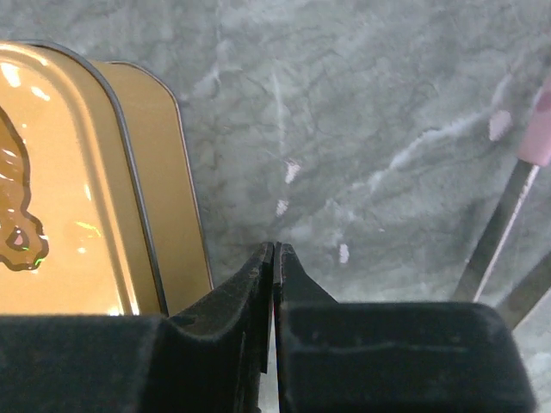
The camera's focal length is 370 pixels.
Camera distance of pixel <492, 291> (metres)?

0.152

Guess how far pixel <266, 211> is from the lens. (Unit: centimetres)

14.9

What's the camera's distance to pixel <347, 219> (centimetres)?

14.8

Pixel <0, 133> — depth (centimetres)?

9.2

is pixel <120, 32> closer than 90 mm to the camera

No.

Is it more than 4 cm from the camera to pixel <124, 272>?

Yes.

